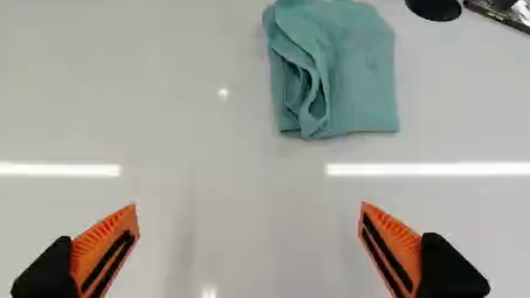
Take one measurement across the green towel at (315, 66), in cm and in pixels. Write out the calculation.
True size ≈ 16.3 cm
Opposite edges: (270, 68), (393, 63)
Size in pixels = √((393 - 270)² + (68 - 63)²) = 123 px
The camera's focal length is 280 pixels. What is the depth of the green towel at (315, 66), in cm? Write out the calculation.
Depth = focal length · true size / size in pixels = 280 · 16.3 / 123 = 37.1 cm
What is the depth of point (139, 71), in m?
0.395
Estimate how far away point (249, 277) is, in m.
0.264
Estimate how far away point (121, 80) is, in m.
0.388
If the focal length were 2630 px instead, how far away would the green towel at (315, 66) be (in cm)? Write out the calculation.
Depth = focal length · true size / size in pixels = 2630 · 16.3 / 123 = 348.5 cm
